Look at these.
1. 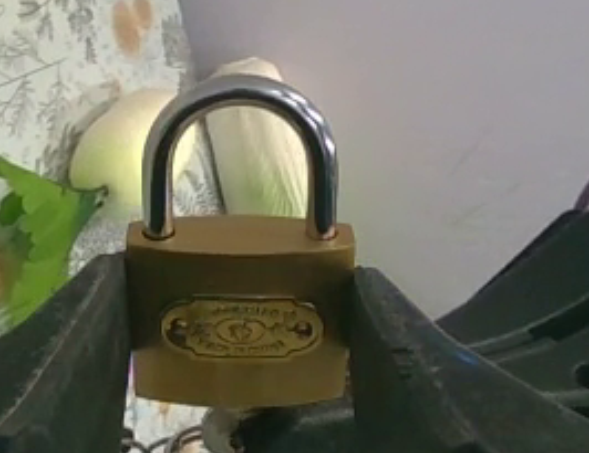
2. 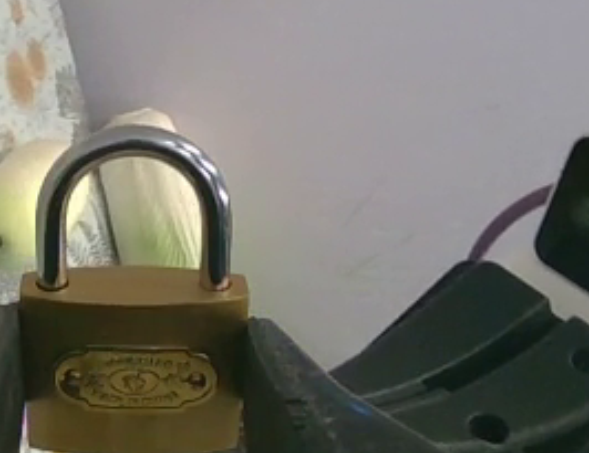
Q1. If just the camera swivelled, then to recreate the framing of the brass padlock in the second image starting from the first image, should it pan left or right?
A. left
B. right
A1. B.

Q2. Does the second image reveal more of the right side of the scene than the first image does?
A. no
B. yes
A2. B.

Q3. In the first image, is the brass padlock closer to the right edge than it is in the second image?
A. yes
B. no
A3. A.

